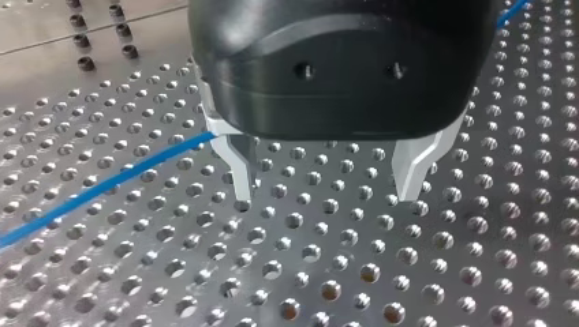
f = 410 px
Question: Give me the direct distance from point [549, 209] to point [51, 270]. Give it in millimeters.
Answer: Roughly 243 millimeters.

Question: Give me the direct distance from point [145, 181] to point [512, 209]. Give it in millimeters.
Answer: Roughly 192 millimeters.

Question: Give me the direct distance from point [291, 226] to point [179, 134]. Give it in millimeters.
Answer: Roughly 93 millimeters.

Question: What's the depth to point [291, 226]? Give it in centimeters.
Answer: I'd estimate 20.6 centimeters.

